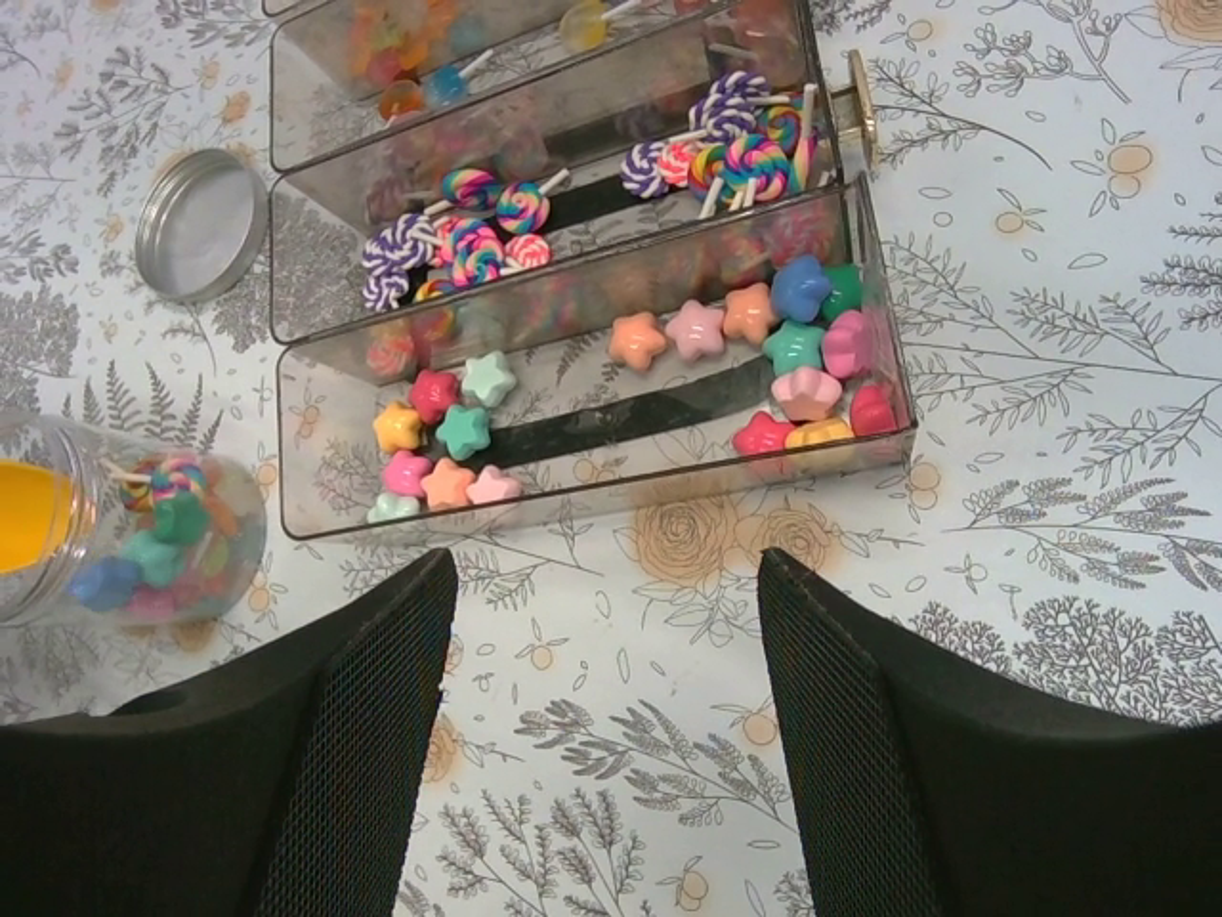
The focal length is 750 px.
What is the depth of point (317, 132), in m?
0.353
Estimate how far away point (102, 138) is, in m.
0.464
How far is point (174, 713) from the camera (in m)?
0.068
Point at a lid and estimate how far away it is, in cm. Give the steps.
Pixel: (201, 230)
Edges: (159, 290), (242, 165)
Size in pixels = √((242 − 159)² + (290 − 165)²) = 150 px
Physical size ≈ 8.5 cm
Depth = focal length × physical size ÷ size in pixels = 750 × 8.5 ÷ 150 = 42.5 cm
